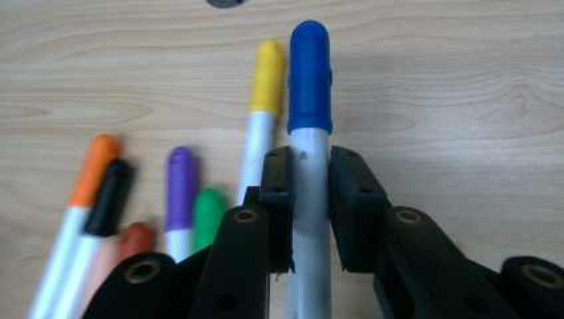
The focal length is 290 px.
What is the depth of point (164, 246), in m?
0.166
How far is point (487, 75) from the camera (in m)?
0.142
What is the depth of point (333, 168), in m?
0.098
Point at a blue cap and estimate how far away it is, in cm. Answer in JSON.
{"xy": [309, 73], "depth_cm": 10.8}
